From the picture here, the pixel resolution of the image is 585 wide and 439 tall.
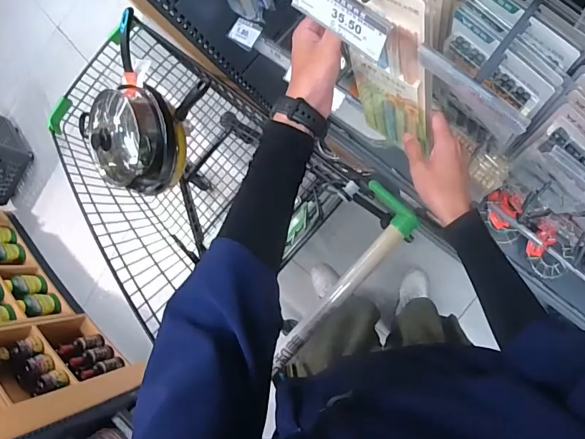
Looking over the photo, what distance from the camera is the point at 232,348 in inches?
15.31

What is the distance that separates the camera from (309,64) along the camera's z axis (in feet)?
1.41

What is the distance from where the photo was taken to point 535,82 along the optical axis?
33.8 cm

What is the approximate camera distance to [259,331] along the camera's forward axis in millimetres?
417

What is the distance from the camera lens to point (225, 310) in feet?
1.32
